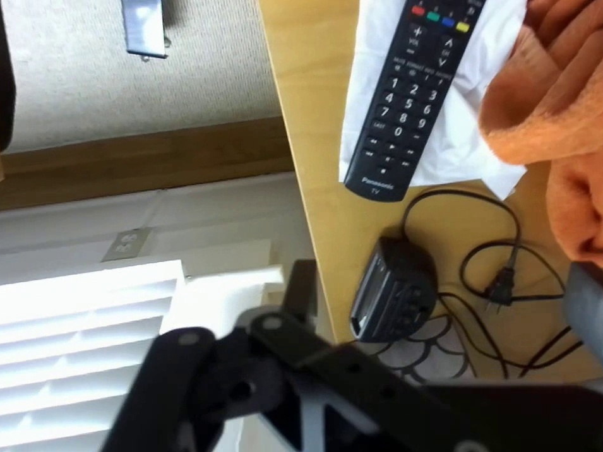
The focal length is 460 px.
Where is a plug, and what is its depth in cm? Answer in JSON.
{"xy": [499, 289], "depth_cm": 43.1}
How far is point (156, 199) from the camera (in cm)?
115.4
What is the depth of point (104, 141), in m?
1.133
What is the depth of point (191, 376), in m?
0.095
